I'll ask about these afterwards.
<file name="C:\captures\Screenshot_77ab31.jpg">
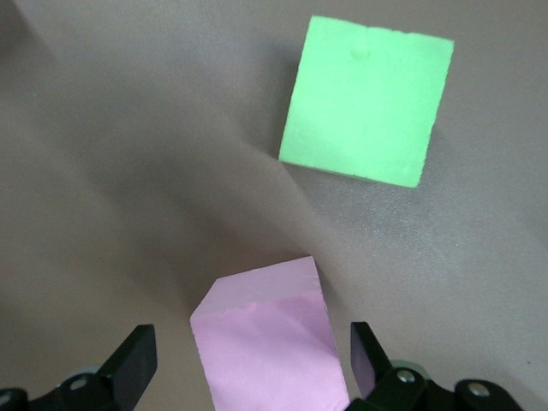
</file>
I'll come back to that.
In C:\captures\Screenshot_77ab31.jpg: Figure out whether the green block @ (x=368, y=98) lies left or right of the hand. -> right
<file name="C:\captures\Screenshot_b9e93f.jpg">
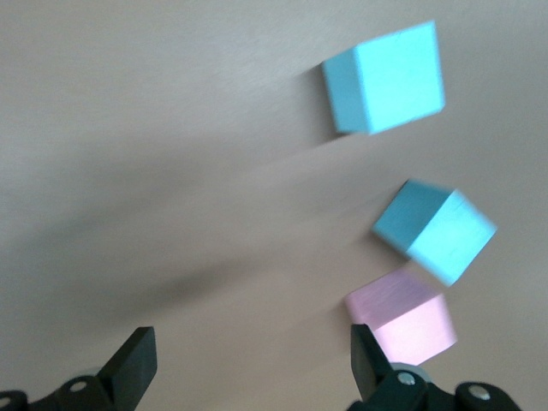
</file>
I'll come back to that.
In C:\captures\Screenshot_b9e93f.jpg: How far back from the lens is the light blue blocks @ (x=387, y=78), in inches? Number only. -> 8.8
